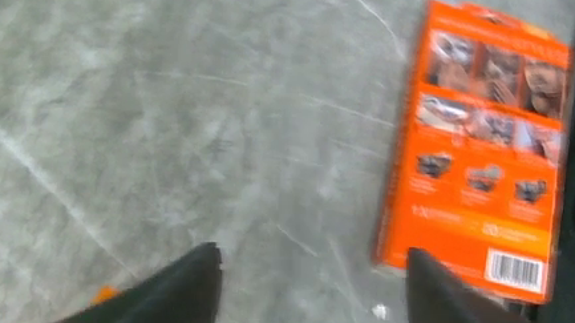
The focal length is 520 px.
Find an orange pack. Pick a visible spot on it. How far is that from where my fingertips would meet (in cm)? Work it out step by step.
Where the fingertips would meet: pixel (312, 258), depth ≈ 14.9 cm
Orange pack: pixel (472, 198), depth ≈ 30.9 cm
Ahead = object depth − fingertip depth = 30.9 − 14.9 = 16.0 cm
Right of the fingertips ≈ 8.8 cm
Down from the fingertips ≈ -1.6 cm
Total distance = √(ahead² + right² + down²) = √(16.0² + 8.8² + (-1.6)²) = 18.3 cm
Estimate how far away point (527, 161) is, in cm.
32.1
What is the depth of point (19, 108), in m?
0.30
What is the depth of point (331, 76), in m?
0.34
